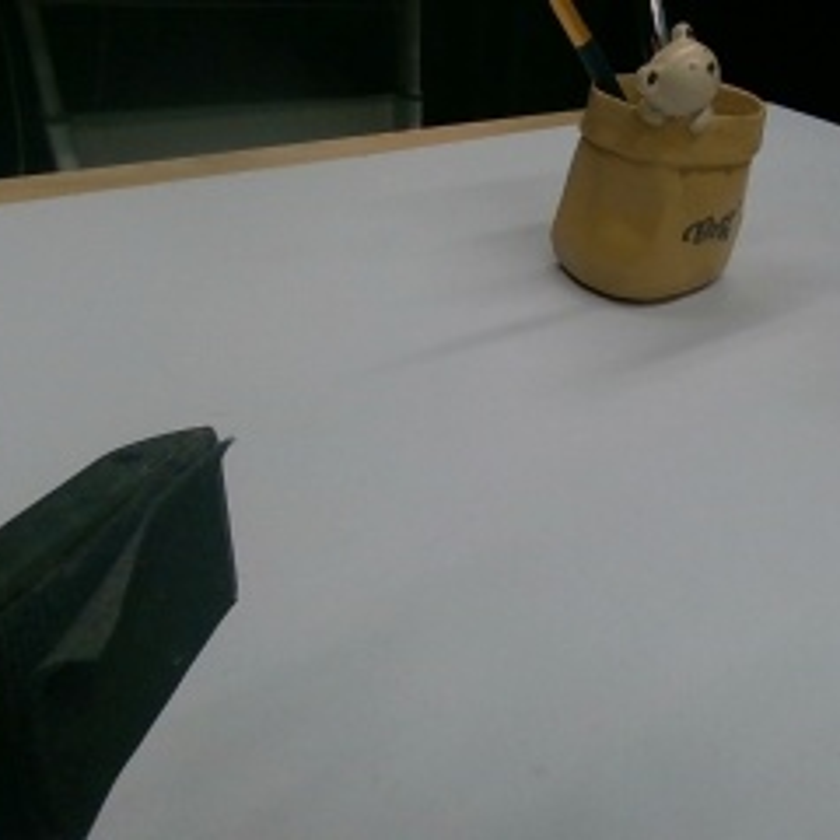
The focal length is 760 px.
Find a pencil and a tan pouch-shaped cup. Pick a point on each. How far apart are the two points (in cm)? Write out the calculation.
Pencil: at (589, 61), depth ≈ 29.7 cm
Tan pouch-shaped cup: at (649, 218), depth ≈ 30.4 cm
Offset across the image ≈ 6.5 cm
Depth offset = 30.4 - 29.7 = 0.7 cm
Total distance = √(offset across the image² + depth offset²) = √(6.5² + 0.7²) = 6.5 cm
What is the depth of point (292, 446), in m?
0.23
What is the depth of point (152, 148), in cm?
154.6
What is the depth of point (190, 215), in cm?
36.4
